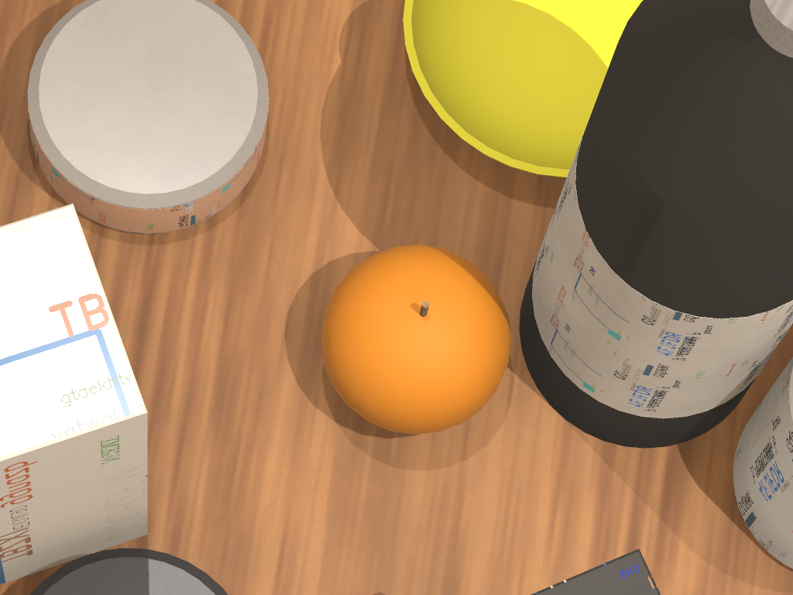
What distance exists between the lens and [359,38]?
1.146 metres

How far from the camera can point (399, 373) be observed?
3.447ft

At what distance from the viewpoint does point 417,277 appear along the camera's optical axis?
105.7 centimetres

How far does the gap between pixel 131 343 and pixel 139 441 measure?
147 mm

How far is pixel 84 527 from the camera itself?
1.040 meters

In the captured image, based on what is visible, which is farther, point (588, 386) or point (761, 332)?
point (588, 386)

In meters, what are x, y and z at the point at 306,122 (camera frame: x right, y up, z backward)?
(-0.033, 0.064, -1.134)

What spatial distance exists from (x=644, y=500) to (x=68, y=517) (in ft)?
0.695

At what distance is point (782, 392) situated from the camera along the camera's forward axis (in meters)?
1.018

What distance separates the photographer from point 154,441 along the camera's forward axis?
1094 mm

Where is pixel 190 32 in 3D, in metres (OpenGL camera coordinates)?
(-0.073, 0.094, -1.104)

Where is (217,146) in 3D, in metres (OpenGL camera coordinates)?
(-0.063, 0.053, -1.092)

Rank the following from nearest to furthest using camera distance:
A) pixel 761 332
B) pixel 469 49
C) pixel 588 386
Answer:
1. pixel 761 332
2. pixel 588 386
3. pixel 469 49

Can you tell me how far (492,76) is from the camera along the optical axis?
3.744 ft

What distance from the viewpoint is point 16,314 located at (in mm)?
938

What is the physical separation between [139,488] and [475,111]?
207 millimetres

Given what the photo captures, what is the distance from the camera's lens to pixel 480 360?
1058 millimetres

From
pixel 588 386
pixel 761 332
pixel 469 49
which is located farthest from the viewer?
pixel 469 49

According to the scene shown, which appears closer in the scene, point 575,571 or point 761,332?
point 761,332

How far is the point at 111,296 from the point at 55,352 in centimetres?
17.4

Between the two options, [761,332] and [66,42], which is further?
[66,42]

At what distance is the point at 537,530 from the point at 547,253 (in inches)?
4.45

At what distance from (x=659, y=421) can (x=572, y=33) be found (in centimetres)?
16.1
